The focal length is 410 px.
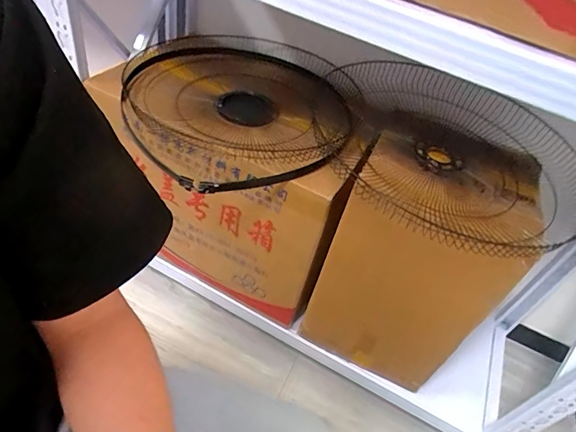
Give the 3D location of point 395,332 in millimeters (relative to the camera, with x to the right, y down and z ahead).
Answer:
(225, 245, 864)

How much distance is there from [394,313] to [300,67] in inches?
26.42

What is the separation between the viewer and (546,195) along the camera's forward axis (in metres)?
0.73

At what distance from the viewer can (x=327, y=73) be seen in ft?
3.55

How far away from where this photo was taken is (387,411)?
42.50 inches

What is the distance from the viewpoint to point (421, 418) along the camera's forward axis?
1001 mm

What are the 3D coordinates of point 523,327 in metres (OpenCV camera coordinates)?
(0.747, 0.353, 1.307)

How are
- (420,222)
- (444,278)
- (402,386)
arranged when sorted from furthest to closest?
(402,386) → (444,278) → (420,222)

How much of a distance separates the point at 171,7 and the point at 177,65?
0.25 meters

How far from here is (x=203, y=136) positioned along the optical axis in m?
0.81

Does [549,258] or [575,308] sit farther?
[575,308]

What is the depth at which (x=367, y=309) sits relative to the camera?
870mm

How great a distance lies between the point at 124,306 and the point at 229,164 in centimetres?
47.0

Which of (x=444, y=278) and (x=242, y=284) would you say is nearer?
(x=444, y=278)

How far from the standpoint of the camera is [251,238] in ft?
3.01

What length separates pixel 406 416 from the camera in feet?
3.50

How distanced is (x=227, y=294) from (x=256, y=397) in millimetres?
563

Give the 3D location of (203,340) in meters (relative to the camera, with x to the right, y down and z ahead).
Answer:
(-0.239, 0.353, 1.171)

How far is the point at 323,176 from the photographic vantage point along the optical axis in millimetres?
746

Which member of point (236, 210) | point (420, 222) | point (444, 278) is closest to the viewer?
point (420, 222)

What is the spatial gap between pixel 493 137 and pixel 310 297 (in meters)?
0.54

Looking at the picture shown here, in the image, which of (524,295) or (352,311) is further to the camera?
(524,295)

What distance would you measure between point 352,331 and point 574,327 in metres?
0.71
